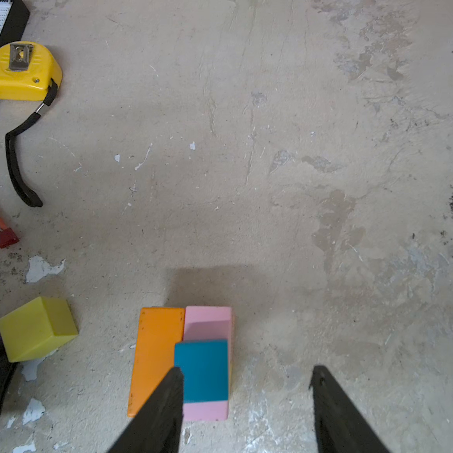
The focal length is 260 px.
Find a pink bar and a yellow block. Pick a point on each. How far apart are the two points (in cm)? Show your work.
Pink bar: pixel (207, 410), depth ≈ 15.4 cm
Yellow block: pixel (38, 327), depth ≈ 17.7 cm
Difference in the image plane ≈ 12.3 cm
Depth difference = 17.7 - 15.4 = 2.3 cm
Distance = √(difference in the image plane² + depth difference²) = √(12.3² + 2.3²) = 12.5 cm
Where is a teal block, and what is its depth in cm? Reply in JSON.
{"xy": [202, 358], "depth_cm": 14.7}
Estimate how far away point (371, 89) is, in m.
0.285
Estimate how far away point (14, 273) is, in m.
0.217
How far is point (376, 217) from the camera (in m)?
0.241
